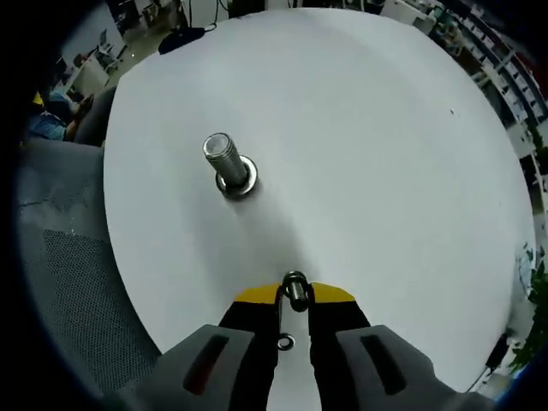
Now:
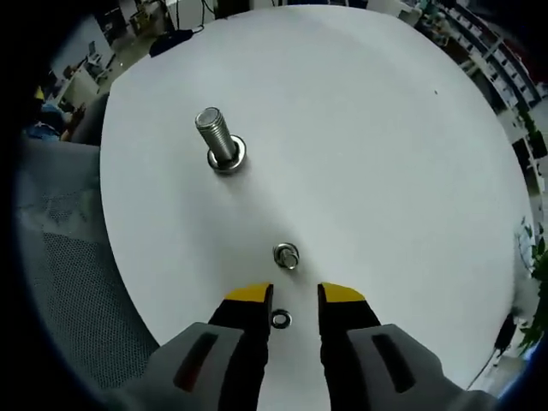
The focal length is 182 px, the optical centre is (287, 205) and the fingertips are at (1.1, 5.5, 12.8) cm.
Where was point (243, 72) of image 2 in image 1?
[255, 77]
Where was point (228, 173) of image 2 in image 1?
[237, 197]
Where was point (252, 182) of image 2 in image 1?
[263, 206]
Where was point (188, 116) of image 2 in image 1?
[195, 124]
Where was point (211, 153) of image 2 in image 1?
[219, 176]
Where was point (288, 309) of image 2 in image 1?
[291, 333]
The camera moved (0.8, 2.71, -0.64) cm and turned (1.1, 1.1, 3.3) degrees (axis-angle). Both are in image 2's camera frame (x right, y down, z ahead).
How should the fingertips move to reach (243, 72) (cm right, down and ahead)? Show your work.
In image 1: (255, 77)
Lens distortion: too large to triangulate
Depth ≈ 19.4 cm
Right of the camera ≈ -6.1 cm
Down from the camera ≈ -18.2 cm
Offset = (right, down, depth) − fingertips = (-6.1, -18.2, 19.4) − (1.1, 5.5, 12.8) = (-7.2, -23.7, 6.6) cm
Would the fingertips close on that exact spot? no
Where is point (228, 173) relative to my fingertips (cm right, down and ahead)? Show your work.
In image 1: (237, 197)
Lens distortion: small
Without the rotation = (237, 197) rotated by (-1.1, -1.1, -3.3) degrees = (233, 203)
Disparity in y = 203 − 173 = 30 px
Pixels from centre = 203 − 205 = -2 px
Depth = (focal length × move down − pixels from centre × move ahead) ÷ disparity = (182 × 2.71 − (-2) × (-0.64)) ÷ 30 = (493.22 − 1.28) ÷ 30 = 491.94 ÷ 30 = 16.4 cm
Right of the camera ≈ -5.7 cm
Down from the camera ≈ -3.0 cm
Offset = (right, down, depth) − fingertips = (-5.7, -3.0, 16.4) − (1.1, 5.5, 12.8) = (-6.8, -8.5, 3.6) cm
Would the fingertips close on that exact spot? no
